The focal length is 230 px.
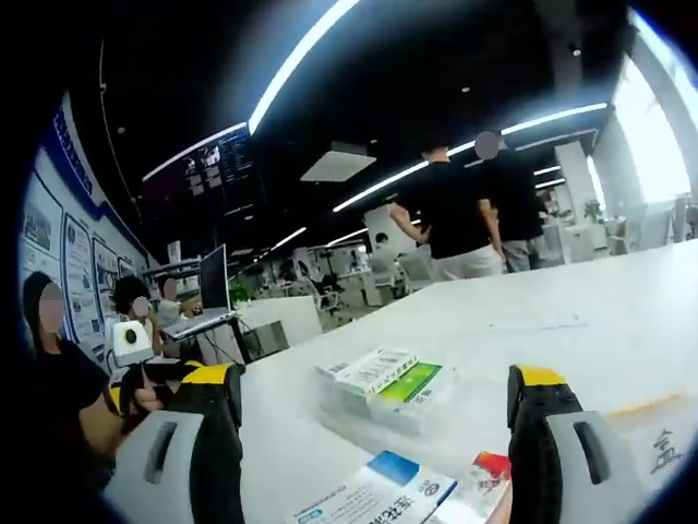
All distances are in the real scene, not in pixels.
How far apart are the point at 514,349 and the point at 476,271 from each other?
3.484 ft

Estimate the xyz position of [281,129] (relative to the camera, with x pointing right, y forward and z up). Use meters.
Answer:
(-1.127, 2.349, 1.707)

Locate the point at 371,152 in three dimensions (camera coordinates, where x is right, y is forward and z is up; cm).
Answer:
(-1.5, 340.8, 184.1)

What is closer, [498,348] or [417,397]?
[417,397]

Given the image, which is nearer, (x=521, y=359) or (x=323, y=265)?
(x=521, y=359)

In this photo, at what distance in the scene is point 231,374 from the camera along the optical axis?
8.7 cm

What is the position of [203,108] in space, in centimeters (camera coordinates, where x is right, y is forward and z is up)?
(-168.4, 141.5, 157.1)

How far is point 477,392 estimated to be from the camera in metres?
0.26

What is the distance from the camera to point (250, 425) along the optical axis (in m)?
0.27

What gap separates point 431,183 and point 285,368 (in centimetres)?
131.7

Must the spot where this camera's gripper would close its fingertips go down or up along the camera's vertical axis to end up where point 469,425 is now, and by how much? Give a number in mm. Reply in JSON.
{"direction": "down", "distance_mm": 131}

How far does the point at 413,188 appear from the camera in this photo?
1454 millimetres

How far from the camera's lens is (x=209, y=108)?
57.52 inches

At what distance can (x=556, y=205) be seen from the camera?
414.6 centimetres

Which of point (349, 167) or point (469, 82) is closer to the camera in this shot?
point (469, 82)

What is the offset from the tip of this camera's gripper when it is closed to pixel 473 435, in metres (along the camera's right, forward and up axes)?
(0.101, 0.059, -0.131)

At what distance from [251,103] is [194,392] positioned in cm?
257.0

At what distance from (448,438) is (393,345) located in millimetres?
332

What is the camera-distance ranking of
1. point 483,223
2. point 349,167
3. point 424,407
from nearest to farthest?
point 424,407, point 483,223, point 349,167

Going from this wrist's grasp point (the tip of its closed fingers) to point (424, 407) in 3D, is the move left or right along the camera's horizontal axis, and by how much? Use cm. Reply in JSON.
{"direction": "right", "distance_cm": 4.9}

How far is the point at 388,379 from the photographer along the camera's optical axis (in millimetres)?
288

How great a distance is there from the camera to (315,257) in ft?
17.58

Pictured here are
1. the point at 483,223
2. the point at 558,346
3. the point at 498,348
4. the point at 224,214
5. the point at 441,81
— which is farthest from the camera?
the point at 441,81

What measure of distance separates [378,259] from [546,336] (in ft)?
11.02

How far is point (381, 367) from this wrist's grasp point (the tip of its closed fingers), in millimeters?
199

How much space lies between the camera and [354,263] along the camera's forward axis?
515.5cm

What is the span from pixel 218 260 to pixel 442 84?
291.3cm
